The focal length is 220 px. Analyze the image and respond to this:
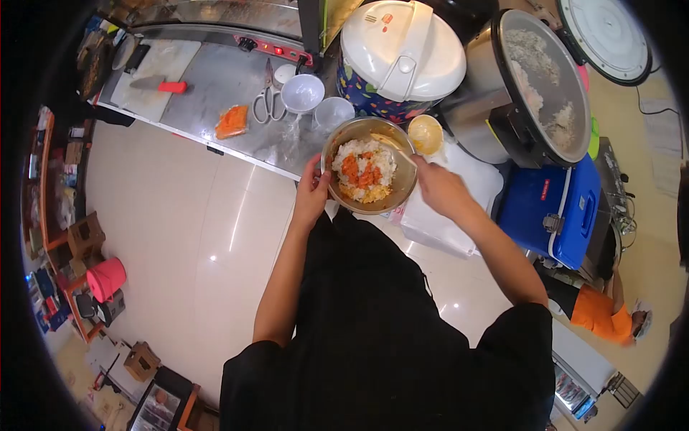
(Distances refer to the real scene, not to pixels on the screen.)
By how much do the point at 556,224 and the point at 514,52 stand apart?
498 mm

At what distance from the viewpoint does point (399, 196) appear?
1.670 feet

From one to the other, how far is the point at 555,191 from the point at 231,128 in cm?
95.8

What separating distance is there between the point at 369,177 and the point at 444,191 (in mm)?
184

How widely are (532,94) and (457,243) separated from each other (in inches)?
19.98

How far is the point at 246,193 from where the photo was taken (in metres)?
3.695

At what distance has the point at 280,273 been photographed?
0.361m

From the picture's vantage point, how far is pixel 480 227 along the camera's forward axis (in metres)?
0.338

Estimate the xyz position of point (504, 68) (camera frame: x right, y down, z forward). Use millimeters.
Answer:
(245, -251, 254)

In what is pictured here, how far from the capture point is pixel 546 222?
1.337 ft

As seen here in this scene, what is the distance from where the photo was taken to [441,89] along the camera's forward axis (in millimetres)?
334

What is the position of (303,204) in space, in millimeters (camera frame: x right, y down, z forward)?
(-106, -21, 400)

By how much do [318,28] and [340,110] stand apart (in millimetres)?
235

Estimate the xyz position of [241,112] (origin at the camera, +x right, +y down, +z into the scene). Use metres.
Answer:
(-0.299, -0.259, 0.453)

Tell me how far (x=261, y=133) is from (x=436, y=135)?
0.439 metres

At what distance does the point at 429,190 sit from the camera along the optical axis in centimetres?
37.2

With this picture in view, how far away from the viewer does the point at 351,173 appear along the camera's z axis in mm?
488

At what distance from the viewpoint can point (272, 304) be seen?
1.113 feet

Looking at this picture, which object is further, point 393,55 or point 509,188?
point 509,188
